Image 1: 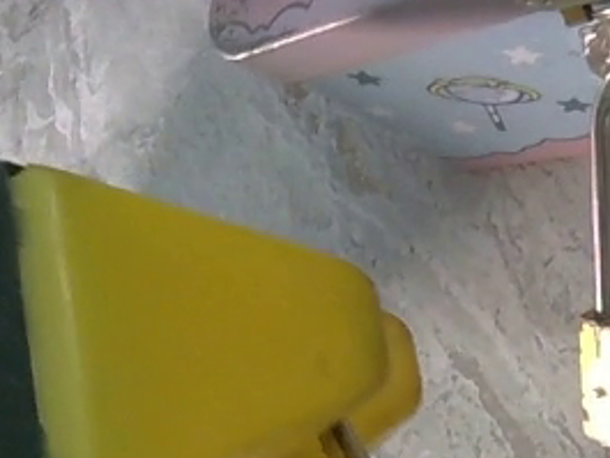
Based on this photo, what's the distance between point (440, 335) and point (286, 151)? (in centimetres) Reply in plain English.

Roughly 9.7 cm in a straight line.

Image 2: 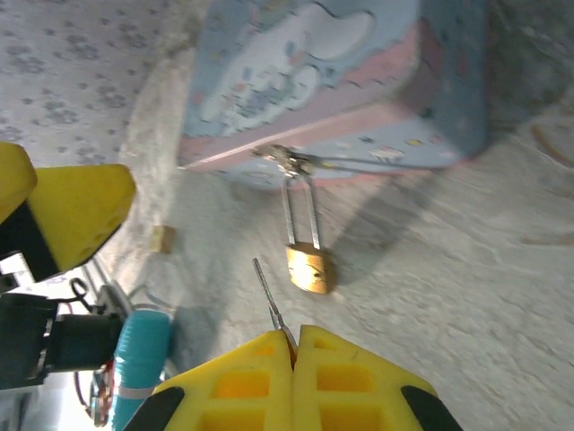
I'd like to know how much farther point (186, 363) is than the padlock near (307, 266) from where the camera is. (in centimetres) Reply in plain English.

Estimated 10.1 cm.

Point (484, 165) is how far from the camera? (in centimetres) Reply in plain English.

It's roughly 16.2 cm from the lens.

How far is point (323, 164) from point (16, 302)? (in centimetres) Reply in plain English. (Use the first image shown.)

Roughly 21.1 cm in a straight line.

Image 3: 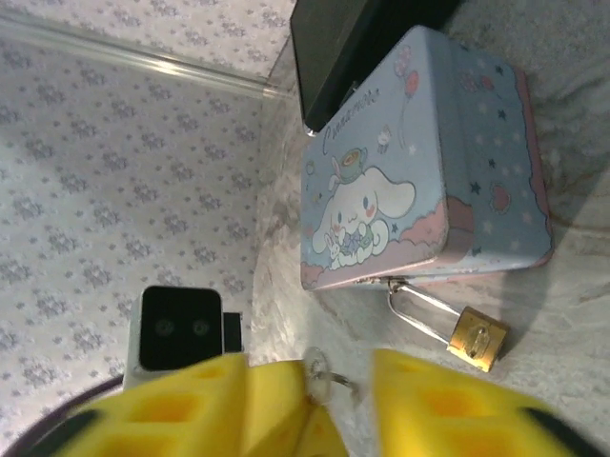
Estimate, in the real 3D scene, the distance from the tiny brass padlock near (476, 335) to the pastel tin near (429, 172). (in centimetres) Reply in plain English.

It comes to 10.2 cm.

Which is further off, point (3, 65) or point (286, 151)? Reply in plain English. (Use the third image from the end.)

Point (3, 65) is the farther one.

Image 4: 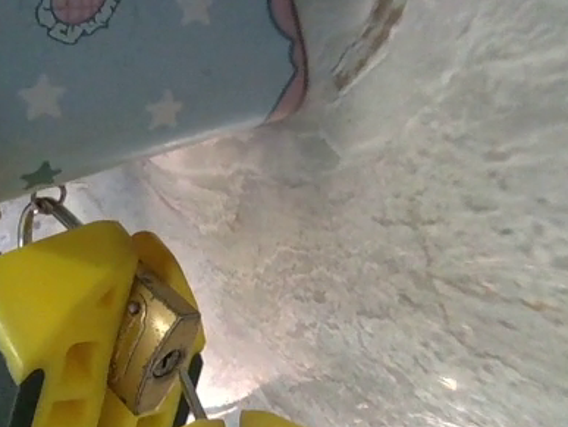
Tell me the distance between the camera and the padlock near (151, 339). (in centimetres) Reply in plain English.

It's about 11.2 cm away.

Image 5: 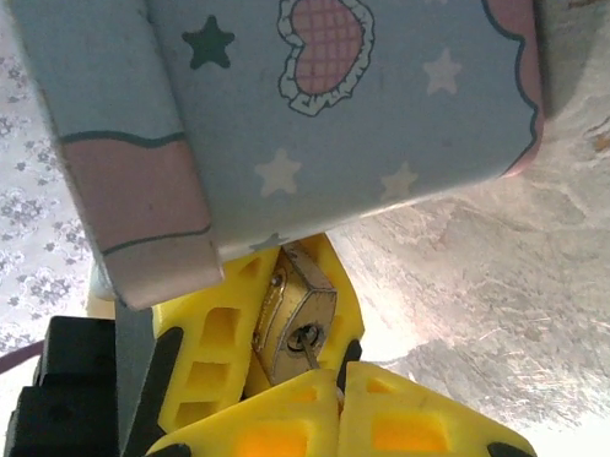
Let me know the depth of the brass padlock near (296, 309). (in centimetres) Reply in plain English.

Close to 10.1 cm.

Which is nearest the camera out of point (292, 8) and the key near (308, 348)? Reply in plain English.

Pretty sure it's point (292, 8).

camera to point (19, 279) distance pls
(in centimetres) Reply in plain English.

Estimated at 66.5 cm.

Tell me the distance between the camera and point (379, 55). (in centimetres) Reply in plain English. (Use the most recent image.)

I'd say 7.0 cm.

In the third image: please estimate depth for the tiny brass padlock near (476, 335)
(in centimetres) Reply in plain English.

21.1 cm from the camera.

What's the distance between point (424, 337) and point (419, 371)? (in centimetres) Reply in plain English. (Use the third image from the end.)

21.3 cm

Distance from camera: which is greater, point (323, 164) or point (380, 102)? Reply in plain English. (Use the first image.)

The more distant is point (323, 164).

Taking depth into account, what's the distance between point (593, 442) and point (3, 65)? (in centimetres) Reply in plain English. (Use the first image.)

About 41.5 cm apart.

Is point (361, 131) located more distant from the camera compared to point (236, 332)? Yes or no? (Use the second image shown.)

no

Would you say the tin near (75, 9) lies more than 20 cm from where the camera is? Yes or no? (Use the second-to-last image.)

no

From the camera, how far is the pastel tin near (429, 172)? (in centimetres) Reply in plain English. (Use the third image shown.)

17.9 cm or so.

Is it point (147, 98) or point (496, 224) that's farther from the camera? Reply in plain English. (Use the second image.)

That's point (147, 98).

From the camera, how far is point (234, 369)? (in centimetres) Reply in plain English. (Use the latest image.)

It's 10.4 cm away.

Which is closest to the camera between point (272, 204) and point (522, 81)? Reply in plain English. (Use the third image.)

It's point (522, 81).

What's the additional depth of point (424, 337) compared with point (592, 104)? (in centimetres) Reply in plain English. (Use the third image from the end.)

Point (424, 337) is farther by 9.3 cm.

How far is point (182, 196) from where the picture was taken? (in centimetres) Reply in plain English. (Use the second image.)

38.7 cm.

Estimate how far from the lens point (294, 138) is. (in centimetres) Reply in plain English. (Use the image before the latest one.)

Around 12.1 cm.

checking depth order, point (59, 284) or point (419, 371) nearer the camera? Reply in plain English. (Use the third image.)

Point (419, 371) is in front.

